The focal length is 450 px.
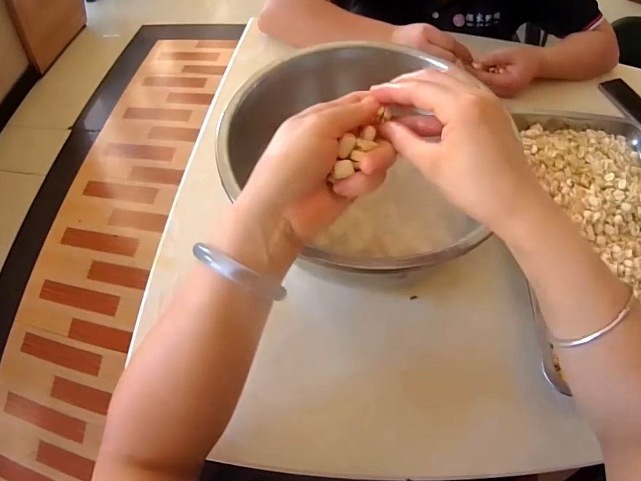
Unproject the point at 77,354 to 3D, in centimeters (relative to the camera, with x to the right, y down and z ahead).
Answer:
(-68.8, 33.9, 110.8)

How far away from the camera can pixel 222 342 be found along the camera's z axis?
0.285 metres

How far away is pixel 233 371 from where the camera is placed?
296mm

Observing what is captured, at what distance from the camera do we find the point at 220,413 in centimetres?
30.4

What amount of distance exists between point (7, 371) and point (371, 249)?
122.9 centimetres

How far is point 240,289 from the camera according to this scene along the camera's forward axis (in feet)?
0.931

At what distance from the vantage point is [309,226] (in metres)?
0.298

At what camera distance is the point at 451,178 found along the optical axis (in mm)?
266

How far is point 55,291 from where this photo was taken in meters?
1.201

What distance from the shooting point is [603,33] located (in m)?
0.587

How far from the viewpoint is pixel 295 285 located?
0.450 metres

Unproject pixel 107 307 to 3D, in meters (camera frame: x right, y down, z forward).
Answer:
(-0.619, 0.209, 1.192)

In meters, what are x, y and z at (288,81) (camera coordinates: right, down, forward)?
(-0.031, -0.146, 0.395)
